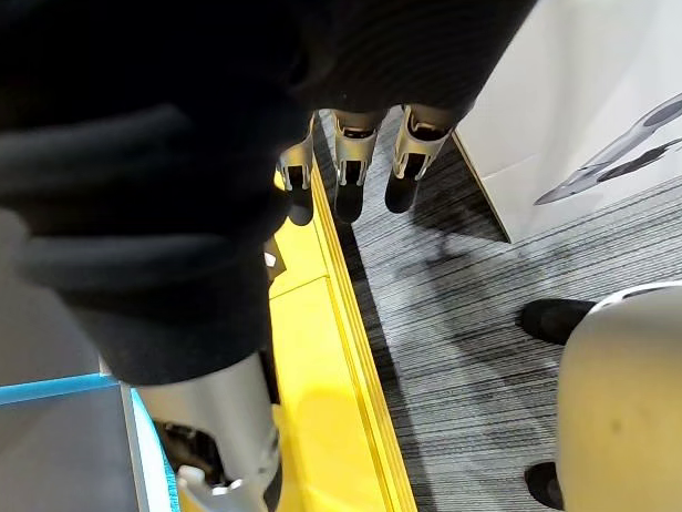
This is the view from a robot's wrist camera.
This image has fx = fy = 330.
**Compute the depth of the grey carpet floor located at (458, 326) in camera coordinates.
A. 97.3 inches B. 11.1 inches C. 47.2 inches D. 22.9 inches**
D

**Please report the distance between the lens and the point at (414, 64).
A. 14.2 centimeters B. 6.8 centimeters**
B

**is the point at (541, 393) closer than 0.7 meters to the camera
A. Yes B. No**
A

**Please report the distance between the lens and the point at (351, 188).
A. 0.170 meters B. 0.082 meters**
A

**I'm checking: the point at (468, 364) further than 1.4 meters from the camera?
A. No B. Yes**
A

